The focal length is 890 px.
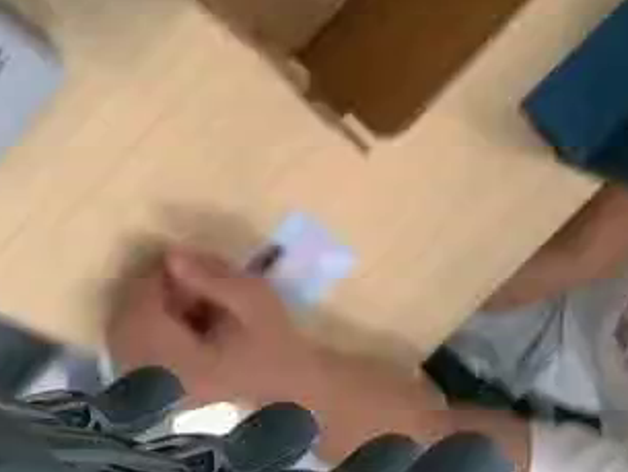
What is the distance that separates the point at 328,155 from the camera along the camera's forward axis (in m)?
0.524

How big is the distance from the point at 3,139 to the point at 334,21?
140 millimetres

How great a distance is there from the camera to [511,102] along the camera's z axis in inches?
23.42

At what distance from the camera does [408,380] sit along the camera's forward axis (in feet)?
2.312

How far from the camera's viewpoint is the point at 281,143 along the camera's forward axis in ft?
1.620

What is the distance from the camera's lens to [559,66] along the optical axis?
1.947 feet

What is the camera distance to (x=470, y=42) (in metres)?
0.302

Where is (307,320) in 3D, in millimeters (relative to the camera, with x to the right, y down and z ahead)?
(-5, 58, 620)

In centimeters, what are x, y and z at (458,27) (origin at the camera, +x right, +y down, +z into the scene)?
(4.9, -7.2, 30.7)

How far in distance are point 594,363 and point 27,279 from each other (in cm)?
67.0

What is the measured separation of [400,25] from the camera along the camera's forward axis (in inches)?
12.59

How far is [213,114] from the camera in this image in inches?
17.80

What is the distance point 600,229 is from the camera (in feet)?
2.411

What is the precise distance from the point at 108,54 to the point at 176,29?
0.035m

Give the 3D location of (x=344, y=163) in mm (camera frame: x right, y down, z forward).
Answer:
(18, -44, 537)

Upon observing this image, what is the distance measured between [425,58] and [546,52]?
299 millimetres
